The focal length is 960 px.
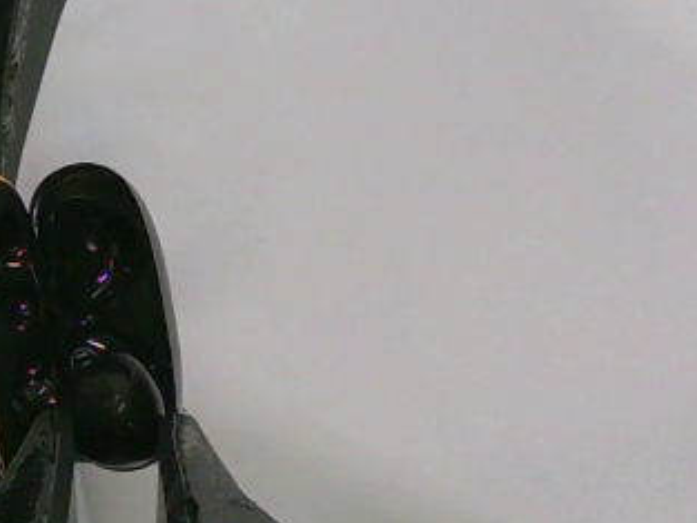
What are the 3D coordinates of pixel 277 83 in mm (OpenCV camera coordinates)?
(-51, -121, 669)

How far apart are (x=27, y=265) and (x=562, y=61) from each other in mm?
507

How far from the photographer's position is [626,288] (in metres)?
0.589

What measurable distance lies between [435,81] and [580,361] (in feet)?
0.631

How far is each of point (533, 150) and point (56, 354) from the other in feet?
1.618

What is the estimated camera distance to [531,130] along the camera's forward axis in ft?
2.012

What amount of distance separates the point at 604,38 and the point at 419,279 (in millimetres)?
172

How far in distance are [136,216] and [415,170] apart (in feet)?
1.576

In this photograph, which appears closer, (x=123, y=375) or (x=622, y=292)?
(x=123, y=375)

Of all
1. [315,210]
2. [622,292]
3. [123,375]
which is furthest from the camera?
[315,210]

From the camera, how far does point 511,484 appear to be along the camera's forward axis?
0.596 m

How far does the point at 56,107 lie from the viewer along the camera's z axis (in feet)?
2.383

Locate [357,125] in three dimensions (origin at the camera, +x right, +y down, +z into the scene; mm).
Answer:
(2, -88, 647)

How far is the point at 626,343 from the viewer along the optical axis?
58.5 centimetres

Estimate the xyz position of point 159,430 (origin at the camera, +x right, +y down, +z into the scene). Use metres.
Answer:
(-0.028, 0.025, 0.139)

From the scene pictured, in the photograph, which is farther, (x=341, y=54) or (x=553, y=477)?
(x=341, y=54)

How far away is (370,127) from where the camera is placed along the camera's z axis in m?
0.644

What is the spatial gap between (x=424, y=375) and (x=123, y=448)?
0.485 meters

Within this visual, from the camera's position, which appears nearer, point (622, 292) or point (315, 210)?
point (622, 292)

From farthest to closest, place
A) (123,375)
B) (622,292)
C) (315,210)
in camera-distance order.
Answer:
(315,210) → (622,292) → (123,375)

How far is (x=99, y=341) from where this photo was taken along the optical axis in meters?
0.154

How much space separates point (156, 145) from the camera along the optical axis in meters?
0.695

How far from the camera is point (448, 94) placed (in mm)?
631
